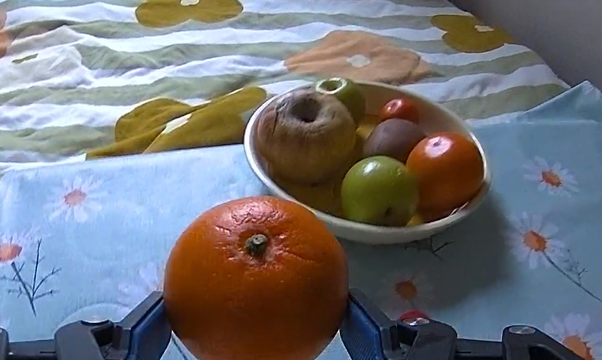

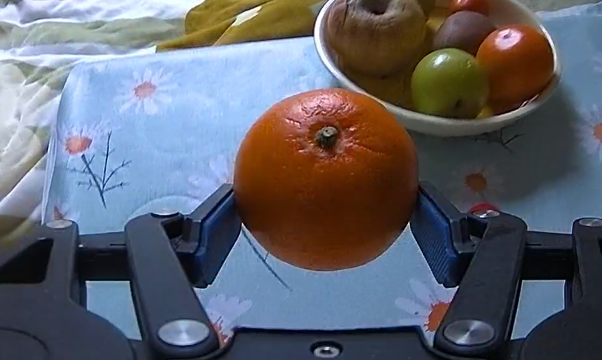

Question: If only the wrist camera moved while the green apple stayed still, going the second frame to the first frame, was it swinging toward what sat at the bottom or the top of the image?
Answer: The top.

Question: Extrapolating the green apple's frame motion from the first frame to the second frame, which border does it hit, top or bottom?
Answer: Top.

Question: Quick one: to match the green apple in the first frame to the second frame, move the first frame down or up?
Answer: Up.

